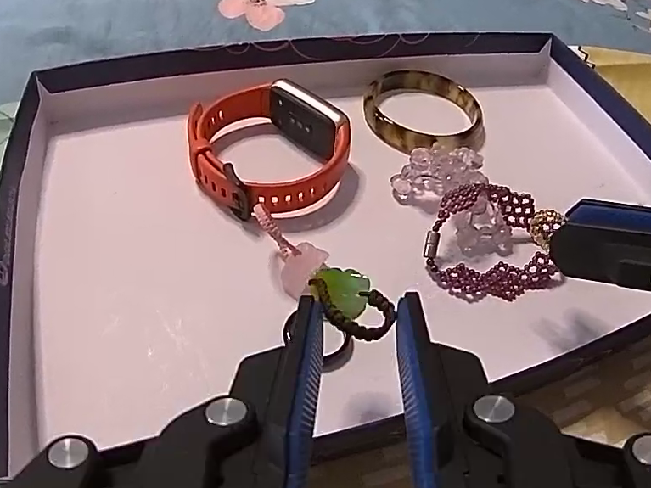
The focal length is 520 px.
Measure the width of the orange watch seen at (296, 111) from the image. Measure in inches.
2.6 inches.
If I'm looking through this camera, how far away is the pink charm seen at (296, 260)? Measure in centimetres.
18.1 centimetres.
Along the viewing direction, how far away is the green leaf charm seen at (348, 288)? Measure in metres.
0.130 metres.
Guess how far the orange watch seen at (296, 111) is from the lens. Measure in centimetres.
22.8 centimetres.
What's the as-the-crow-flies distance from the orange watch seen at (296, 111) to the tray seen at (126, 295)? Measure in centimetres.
10.7 centimetres.
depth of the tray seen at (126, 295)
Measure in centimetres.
17.0 centimetres.
